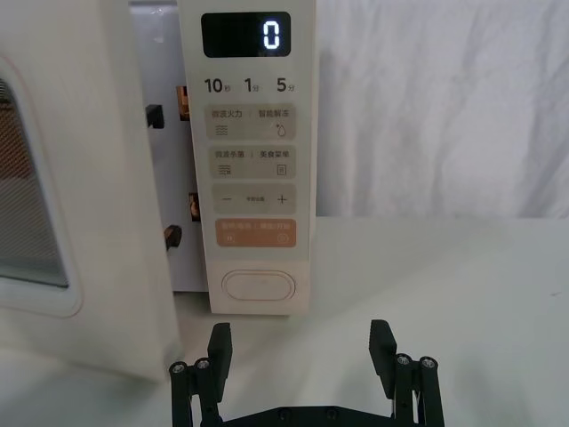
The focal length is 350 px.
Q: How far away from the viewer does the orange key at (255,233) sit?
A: 10.1 inches
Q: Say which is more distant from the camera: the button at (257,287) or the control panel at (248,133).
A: The button
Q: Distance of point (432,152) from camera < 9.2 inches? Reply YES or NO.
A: NO
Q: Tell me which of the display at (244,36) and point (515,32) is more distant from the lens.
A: Point (515,32)
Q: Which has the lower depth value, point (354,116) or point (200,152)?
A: Point (200,152)
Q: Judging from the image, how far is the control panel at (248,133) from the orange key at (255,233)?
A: 2.8 inches
